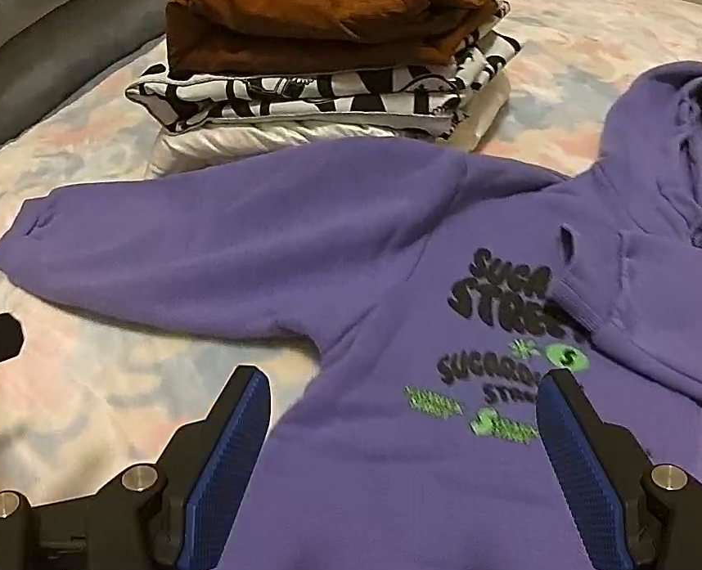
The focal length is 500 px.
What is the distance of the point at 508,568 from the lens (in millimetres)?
227

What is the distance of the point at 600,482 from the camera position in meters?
0.075

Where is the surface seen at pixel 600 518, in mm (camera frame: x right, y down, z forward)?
(41, 41, 73)

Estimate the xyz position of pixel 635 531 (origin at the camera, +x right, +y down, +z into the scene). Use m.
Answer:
(0.044, 0.040, 0.064)

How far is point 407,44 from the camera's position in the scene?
0.435 metres

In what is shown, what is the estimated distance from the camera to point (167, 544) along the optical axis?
0.068 meters

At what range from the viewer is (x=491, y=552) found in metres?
0.234

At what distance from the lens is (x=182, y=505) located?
0.074 metres

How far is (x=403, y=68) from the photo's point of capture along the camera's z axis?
44.8cm

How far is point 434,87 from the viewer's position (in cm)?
45.2

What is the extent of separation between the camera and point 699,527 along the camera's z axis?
0.058 metres

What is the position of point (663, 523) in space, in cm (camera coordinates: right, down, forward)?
(4.9, 3.9, 6.4)
